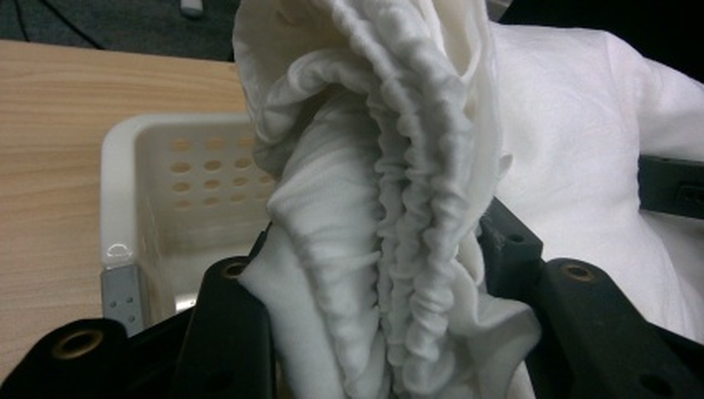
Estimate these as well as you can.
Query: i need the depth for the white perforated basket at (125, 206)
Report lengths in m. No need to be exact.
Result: approximately 0.13m
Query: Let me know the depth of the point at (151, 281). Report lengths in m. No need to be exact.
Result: approximately 0.14m
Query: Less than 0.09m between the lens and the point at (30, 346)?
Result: nope
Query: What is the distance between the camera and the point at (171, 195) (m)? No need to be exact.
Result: approximately 0.19m
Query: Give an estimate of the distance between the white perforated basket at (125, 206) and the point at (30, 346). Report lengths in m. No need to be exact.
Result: approximately 0.10m
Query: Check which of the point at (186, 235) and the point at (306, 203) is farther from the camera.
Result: the point at (186, 235)
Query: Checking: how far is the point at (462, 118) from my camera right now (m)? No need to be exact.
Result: approximately 0.06m
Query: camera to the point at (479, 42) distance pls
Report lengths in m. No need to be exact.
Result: approximately 0.06m
